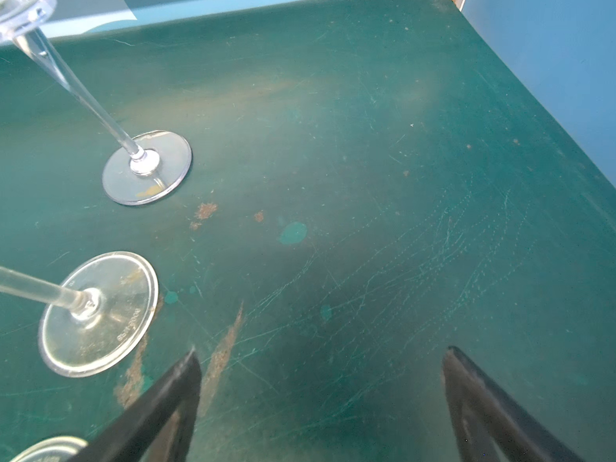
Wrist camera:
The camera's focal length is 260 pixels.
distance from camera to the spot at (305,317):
165 mm
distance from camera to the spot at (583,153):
201 mm
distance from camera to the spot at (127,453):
66 mm
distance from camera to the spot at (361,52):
272 mm
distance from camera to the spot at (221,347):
161 mm
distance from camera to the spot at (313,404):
146 mm
